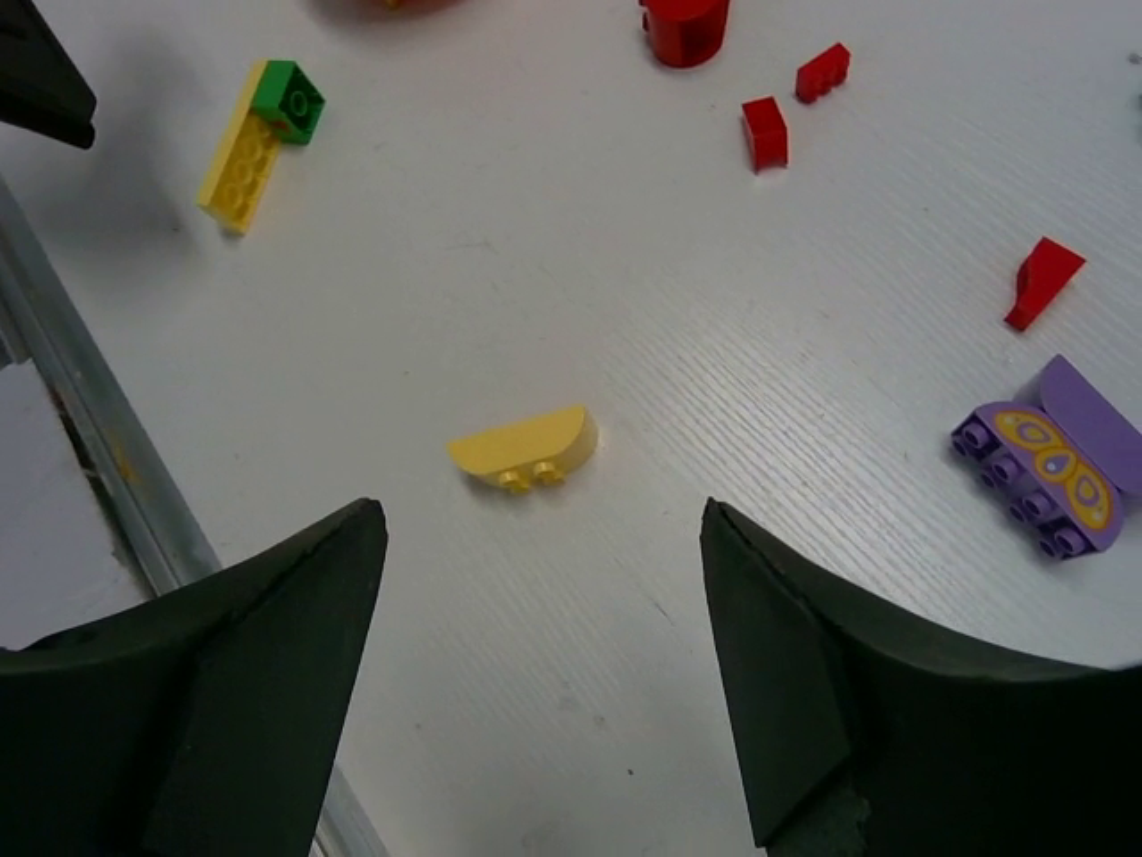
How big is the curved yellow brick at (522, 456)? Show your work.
Real span ~ 5.8 cm
Endpoints: (467, 472), (596, 436)
Span in pixels = sqrt((596 - 467)**2 + (472 - 436)**2) = 134 px
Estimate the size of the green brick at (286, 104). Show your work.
Real span ~ 3.8 cm
Endpoints: (275, 133), (301, 72)
Span in pixels = sqrt((301 - 275)**2 + (133 - 72)**2) = 66 px
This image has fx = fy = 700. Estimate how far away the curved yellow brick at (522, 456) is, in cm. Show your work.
Depth = focal length * real span / span in pixels = 700 * 5.8 / 134 = 30.3 cm
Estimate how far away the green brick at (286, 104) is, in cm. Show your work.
Depth = focal length * real span / span in pixels = 700 * 3.8 / 66 = 40.3 cm
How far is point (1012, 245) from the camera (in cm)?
30.3
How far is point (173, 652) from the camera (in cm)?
7.1
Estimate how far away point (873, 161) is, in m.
0.33
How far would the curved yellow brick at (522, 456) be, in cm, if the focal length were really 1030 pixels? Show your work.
Depth = focal length * real span / span in pixels = 1030 * 5.8 / 134 = 44.6 cm
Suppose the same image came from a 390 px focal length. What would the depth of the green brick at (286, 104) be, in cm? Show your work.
Depth = focal length * real span / span in pixels = 390 * 3.8 / 66 = 22.5 cm
